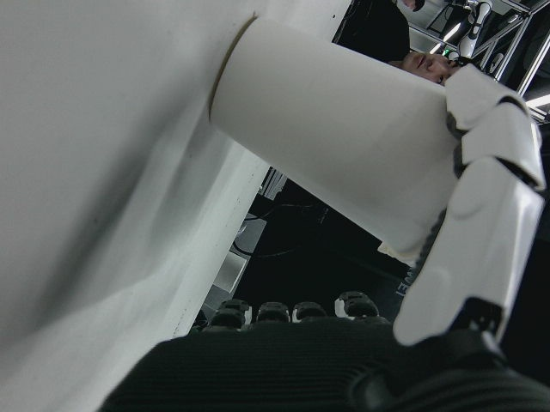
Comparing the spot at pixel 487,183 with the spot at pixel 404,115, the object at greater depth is the spot at pixel 404,115.
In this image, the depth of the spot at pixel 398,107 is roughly 0.14 meters.
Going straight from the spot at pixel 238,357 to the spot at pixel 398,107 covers 0.10 meters.
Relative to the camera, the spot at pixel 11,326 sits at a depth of 0.10 meters.
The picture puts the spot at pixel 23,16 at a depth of 0.06 meters.
